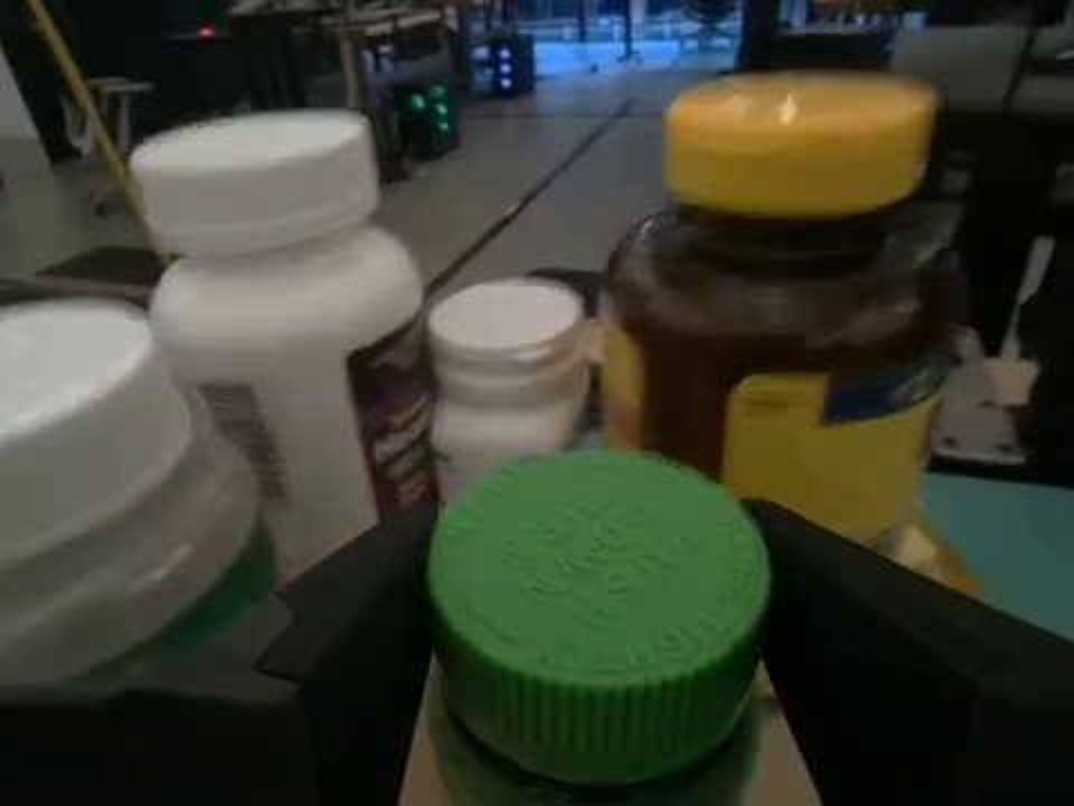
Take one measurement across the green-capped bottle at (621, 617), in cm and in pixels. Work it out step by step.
True size: about 3.8 cm
Opposite edges: (437, 617), (764, 617)
Apparent size = 764 - 437 = 327 px
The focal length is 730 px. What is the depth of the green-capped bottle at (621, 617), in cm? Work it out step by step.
Depth = focal length * true size / apparent size = 730 * 3.8 / 327 = 8.5 cm
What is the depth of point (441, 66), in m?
4.63
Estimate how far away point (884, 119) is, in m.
0.12
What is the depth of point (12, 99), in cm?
425.9
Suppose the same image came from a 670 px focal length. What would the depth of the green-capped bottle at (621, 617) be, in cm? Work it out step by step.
Depth = focal length * true size / apparent size = 670 * 3.8 / 327 = 7.8 cm
